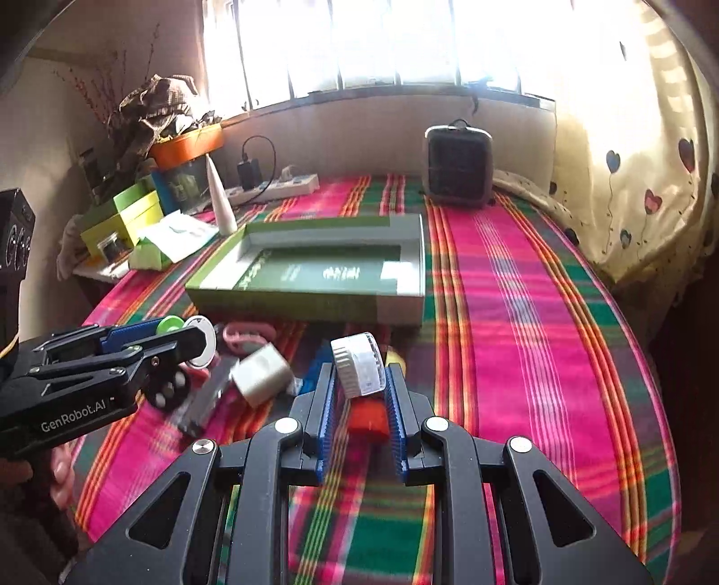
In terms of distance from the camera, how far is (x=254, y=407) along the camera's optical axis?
0.179 meters

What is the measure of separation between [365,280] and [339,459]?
0.180m

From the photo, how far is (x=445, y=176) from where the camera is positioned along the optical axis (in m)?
0.399

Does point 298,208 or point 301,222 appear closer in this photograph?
point 301,222

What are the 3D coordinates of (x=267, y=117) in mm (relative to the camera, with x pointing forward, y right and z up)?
(603, -246, 501)

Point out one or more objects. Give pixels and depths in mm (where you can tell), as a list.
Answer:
- curtain (638, 171)
- white ribbed cap (360, 365): 110 mm
- white charger plug (261, 374): 184 mm

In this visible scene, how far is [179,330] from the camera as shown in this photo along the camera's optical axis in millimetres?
132

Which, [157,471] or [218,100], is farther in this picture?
[218,100]

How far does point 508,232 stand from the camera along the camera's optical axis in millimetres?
343

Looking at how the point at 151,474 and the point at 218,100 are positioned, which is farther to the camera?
the point at 218,100

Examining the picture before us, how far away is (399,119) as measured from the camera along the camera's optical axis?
0.528 m

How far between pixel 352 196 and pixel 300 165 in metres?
0.275

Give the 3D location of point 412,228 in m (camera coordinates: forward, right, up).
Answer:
(0.323, 0.066, 0.089)

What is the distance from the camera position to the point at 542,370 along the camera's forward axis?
0.176 m

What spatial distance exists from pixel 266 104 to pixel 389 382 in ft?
2.671

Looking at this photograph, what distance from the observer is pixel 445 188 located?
41.0 cm

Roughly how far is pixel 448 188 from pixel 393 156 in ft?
0.806

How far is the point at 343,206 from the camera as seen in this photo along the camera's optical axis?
459mm
